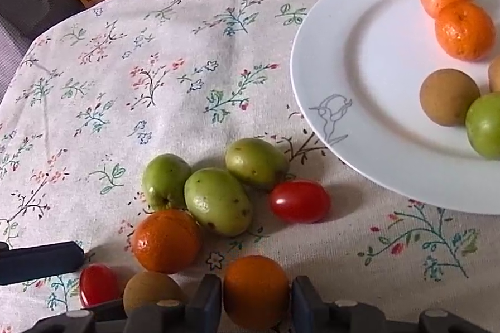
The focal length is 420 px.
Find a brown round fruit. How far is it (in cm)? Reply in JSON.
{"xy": [448, 93], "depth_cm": 16.8}
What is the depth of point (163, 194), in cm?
20.1
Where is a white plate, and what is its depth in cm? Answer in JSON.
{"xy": [365, 50], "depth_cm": 22.6}
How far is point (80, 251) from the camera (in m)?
0.220
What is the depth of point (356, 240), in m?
0.175
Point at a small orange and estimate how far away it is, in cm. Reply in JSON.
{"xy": [256, 284], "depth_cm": 13.7}
